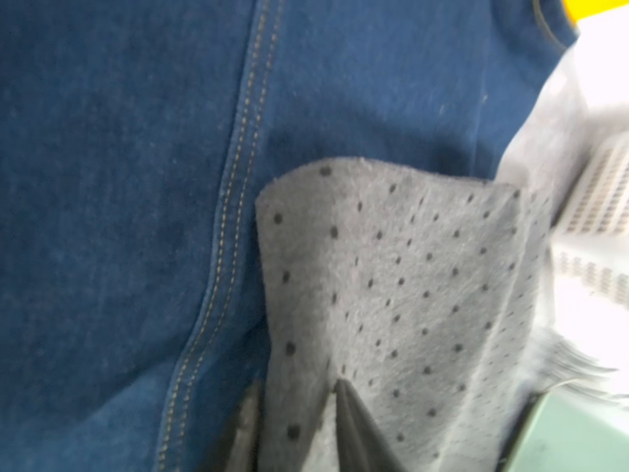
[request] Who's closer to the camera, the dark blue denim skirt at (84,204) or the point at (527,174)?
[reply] The dark blue denim skirt at (84,204), by the look of it.
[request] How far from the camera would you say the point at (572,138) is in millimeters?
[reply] Roughly 365 mm from the viewpoint.
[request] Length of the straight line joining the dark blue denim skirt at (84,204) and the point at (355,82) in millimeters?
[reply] Just about 107 mm.
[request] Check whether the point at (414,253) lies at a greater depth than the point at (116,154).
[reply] Yes.
